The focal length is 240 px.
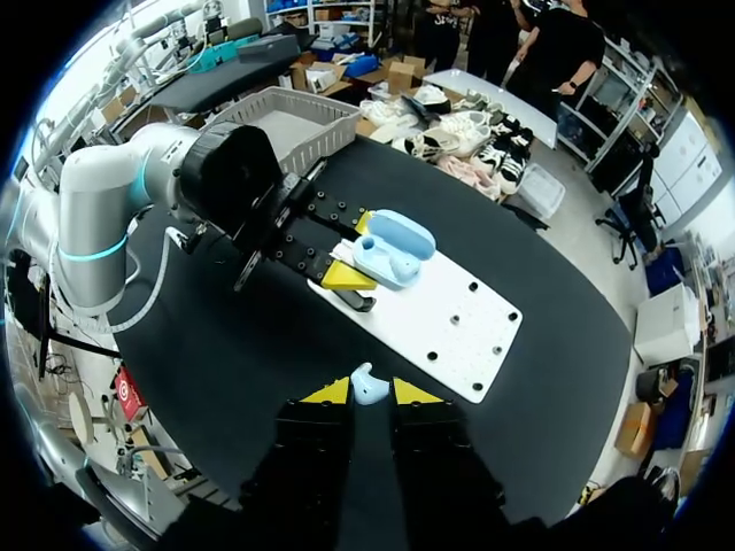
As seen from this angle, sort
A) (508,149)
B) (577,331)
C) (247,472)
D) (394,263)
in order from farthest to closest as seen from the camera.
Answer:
1. (508,149)
2. (577,331)
3. (247,472)
4. (394,263)

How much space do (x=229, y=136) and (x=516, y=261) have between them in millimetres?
436

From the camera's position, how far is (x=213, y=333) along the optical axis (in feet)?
1.01

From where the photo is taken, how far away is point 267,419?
0.900 feet

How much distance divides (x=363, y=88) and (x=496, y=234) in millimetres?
1876

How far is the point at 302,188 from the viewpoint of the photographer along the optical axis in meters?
0.17

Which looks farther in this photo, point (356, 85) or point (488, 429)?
point (356, 85)

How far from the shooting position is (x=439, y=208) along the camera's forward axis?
0.40m

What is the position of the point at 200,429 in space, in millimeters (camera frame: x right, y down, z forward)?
(-265, 218, 255)

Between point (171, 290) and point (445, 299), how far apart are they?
46.7 centimetres

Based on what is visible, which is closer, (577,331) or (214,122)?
(577,331)

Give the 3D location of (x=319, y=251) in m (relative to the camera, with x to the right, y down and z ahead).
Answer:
(-0.038, -0.027, 0.172)

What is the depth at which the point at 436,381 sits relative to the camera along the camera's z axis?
0.30 meters

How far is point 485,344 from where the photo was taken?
315 mm

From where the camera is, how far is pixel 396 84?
125.1cm

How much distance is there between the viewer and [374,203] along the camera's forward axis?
39.8 cm

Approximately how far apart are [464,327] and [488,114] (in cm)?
112.0

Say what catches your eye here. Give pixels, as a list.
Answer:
- small light-blue earbud (365, 383)
